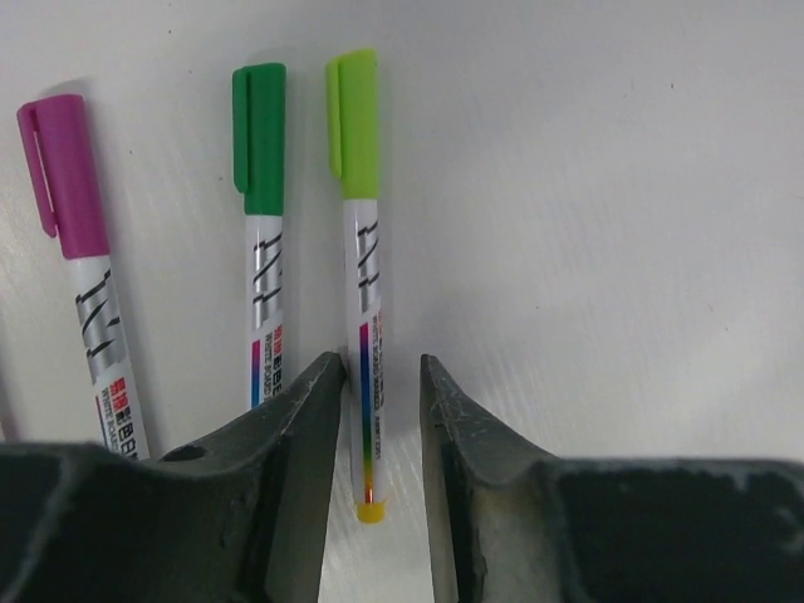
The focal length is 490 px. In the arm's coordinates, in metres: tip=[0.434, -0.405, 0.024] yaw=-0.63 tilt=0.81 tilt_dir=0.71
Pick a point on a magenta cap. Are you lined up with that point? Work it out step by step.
Magenta cap: at (54, 131)
Going straight down, the gripper lands at: (400, 362)
Offset right in the image ≈ -0.090 m
Offset up in the image ≈ 0.064 m
Image right, in the arm's axes = (cos(yaw), sin(yaw)) = (cos(-0.63), sin(-0.63)) = (0.808, -0.589)
Image up, in the arm's axes = (-sin(yaw), cos(yaw)) = (0.589, 0.808)
Move = offset right × image right + offset up × image up = -0.090 × (0.808, -0.589) + 0.064 × (0.589, 0.808) = (-0.035, 0.105) m
New position = tip + move = (0.434, -0.405) + (-0.035, 0.105) = (0.399, -0.300) m
Length of the move = √((-0.035)² + 0.105²) = 0.111 m
Lined up (within 0.02 m)? 0.111 ≥ 0.02, so no
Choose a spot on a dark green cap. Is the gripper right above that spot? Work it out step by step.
Dark green cap: at (258, 84)
Going straight down, the gripper lands at: (400, 362)
Offset right in the image ≈ -0.041 m
Offset up in the image ≈ 0.078 m
Image right, in the arm's axes = (cos(yaw), sin(yaw)) = (cos(-0.63), sin(-0.63)) = (0.808, -0.589)
Image up, in the arm's axes = (-sin(yaw), cos(yaw)) = (0.589, 0.808)
Move = offset right × image right + offset up × image up = -0.041 × (0.808, -0.589) + 0.078 × (0.589, 0.808) = (0.013, 0.087) m
New position = tip + move = (0.434, -0.405) + (0.013, 0.087) = (0.447, -0.318) m
Length of the move = √(0.013² + 0.087²) = 0.088 m
Lined up (within 0.02 m)? 0.088 ≥ 0.02, so no
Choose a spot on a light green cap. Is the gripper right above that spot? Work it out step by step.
Light green cap: at (349, 72)
Going straight down, the gripper lands at: (400, 362)
Offset right in the image ≈ -0.016 m
Offset up in the image ≈ 0.083 m
Image right, in the arm's axes = (cos(yaw), sin(yaw)) = (cos(-0.63), sin(-0.63)) = (0.808, -0.589)
Image up, in the arm's axes = (-sin(yaw), cos(yaw)) = (0.589, 0.808)
Move = offset right × image right + offset up × image up = -0.016 × (0.808, -0.589) + 0.083 × (0.589, 0.808) = (0.036, 0.076) m
New position = tip + move = (0.434, -0.405) + (0.036, 0.076) = (0.470, -0.329) m
Length of the move = √(0.036² + 0.076²) = 0.084 m
Lined up (within 0.02 m)? 0.084 ≥ 0.02, so no
